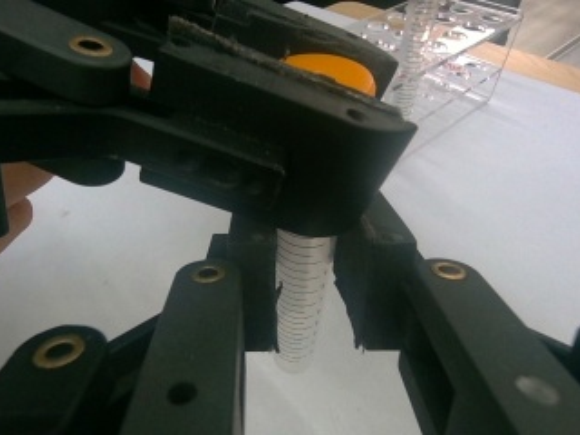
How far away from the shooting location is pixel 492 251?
23.1 centimetres

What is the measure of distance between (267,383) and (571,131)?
299 mm

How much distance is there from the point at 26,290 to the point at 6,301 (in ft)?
0.035

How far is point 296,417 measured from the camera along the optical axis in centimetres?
16.9

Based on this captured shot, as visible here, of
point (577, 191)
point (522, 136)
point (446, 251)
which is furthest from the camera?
point (522, 136)

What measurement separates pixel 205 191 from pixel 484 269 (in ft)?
0.665

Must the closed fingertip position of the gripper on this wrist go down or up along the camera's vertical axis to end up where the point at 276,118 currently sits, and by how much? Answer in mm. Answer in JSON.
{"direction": "up", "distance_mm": 21}

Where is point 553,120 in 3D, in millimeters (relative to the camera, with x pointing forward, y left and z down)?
(321, -211, -78)

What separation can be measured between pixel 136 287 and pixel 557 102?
363mm

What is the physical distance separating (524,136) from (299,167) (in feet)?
1.000

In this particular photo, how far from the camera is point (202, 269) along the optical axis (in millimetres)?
78

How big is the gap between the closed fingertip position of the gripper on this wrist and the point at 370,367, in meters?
0.101

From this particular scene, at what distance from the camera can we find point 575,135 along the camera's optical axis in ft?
1.010

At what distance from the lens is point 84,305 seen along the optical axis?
20.7 cm

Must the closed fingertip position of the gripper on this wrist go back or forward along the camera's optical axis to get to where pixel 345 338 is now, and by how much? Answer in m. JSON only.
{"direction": "forward", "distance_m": 0.081}

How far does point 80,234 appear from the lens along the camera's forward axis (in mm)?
242

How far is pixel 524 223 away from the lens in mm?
245

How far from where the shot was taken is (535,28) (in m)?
2.139

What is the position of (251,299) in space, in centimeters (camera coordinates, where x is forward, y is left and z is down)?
(8.2, 0.8, 1.7)

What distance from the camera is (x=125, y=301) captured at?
0.208 m

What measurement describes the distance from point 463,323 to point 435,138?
10.58 inches

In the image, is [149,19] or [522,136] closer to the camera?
[149,19]

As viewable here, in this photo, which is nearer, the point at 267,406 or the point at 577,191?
the point at 267,406

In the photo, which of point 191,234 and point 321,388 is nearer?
point 321,388

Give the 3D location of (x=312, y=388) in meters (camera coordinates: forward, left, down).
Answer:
(0.177, -0.010, 0.077)

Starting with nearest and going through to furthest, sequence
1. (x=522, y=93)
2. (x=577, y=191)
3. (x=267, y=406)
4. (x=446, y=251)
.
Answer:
1. (x=267, y=406)
2. (x=446, y=251)
3. (x=577, y=191)
4. (x=522, y=93)

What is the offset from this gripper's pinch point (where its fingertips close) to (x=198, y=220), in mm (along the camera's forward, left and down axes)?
(137, 64, -5)
